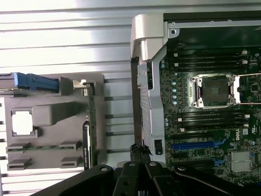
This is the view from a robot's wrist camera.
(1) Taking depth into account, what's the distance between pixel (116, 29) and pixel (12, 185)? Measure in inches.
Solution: 16.7 in
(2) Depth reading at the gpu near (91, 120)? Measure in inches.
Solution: 11.8 in
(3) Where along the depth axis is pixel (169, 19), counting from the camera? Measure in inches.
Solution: 8.2 in
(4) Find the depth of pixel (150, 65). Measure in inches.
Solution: 8.9 in
